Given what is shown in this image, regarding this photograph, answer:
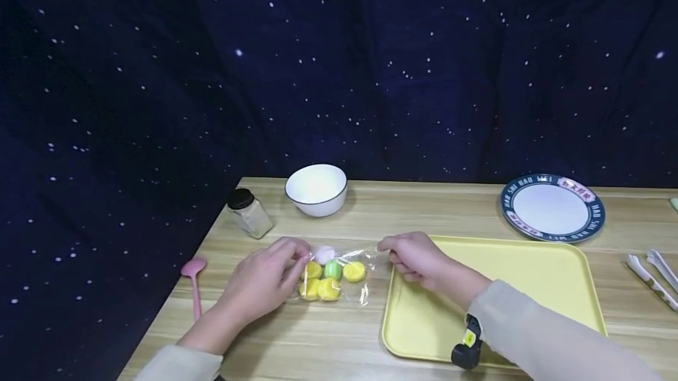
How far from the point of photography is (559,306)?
0.485 m

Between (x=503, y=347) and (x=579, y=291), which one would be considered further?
(x=579, y=291)

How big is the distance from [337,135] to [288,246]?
24.8 centimetres

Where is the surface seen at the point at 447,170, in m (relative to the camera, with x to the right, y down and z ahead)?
(0.212, -0.043, 0.704)

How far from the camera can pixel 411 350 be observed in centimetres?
50.6

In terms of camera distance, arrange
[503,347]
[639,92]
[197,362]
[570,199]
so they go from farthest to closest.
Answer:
[570,199], [639,92], [197,362], [503,347]

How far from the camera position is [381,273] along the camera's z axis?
1.945 feet

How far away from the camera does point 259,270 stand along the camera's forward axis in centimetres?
51.6

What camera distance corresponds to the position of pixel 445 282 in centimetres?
48.1

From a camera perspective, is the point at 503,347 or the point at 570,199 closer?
the point at 503,347

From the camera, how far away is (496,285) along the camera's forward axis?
41.9 centimetres

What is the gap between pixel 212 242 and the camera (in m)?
0.735

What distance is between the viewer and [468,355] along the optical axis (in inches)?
16.62

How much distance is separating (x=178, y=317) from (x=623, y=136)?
794 millimetres

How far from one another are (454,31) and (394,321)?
18.21 inches

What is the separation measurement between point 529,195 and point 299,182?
0.433 m

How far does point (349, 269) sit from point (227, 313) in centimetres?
19.0

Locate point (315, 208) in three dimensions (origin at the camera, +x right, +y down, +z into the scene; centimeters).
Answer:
(-4.2, 3.8, 70.7)

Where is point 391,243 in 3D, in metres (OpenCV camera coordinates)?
(0.076, 0.084, 0.527)

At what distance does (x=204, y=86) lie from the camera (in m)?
0.661

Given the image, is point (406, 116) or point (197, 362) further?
point (406, 116)

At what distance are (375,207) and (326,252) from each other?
0.148 m

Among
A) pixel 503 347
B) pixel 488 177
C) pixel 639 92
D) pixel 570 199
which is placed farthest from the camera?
pixel 488 177
